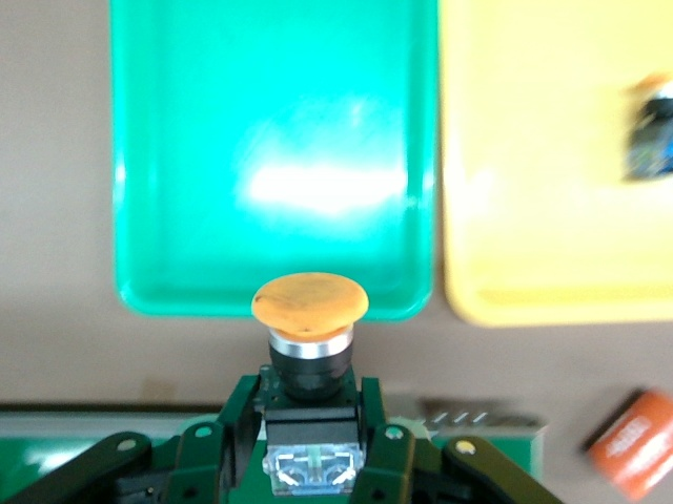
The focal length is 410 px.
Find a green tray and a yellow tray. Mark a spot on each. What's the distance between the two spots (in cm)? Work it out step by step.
Green tray: at (272, 158), depth ≈ 33.7 cm
Yellow tray: at (547, 209), depth ≈ 33.7 cm
Difference in the image plane ≈ 23.2 cm
Depth difference = 33.7 - 33.7 = 0.0 cm
Total distance = sqrt(difference in the image plane^2 + depth difference^2) = sqrt(23.2^2 + 0.0^2) = 23.2 cm
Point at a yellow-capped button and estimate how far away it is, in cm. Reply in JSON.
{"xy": [310, 298], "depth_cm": 13.8}
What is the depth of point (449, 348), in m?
0.348
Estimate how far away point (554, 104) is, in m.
0.330
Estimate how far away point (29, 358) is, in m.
0.355
